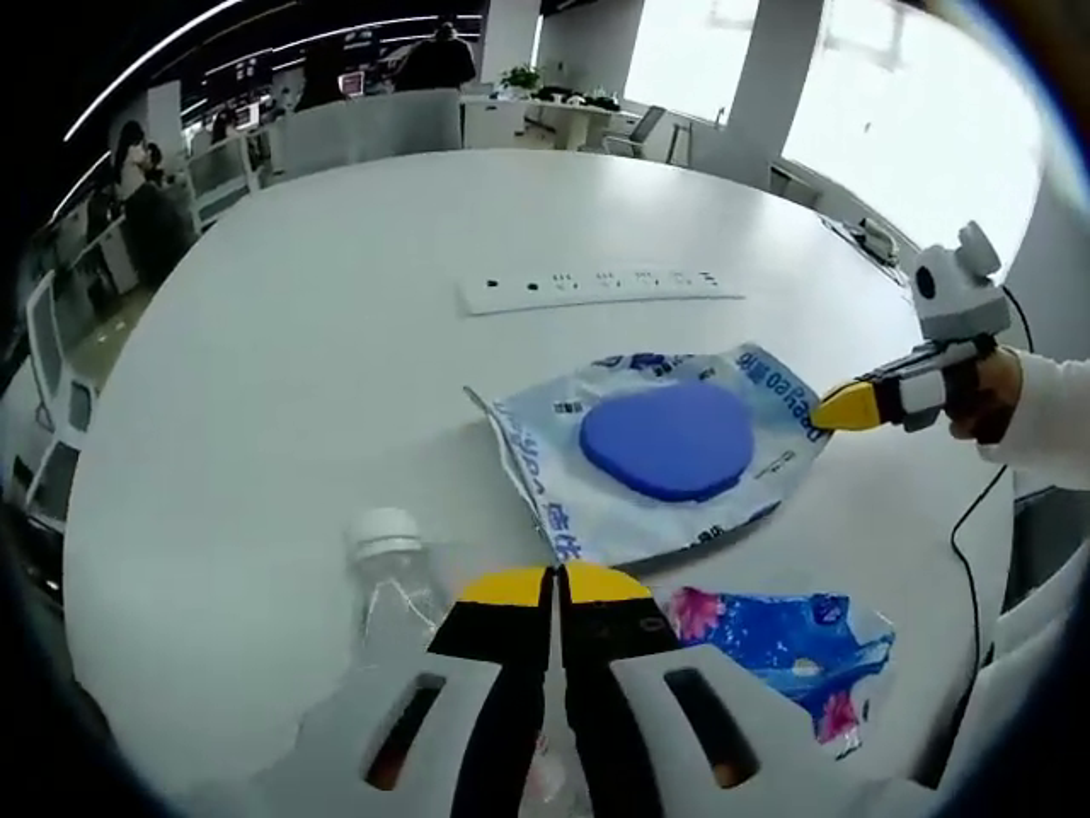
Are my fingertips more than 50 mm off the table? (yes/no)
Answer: no
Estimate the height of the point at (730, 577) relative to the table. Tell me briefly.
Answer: Its height is 0 mm.
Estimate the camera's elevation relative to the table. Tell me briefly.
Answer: It's 162 mm up.
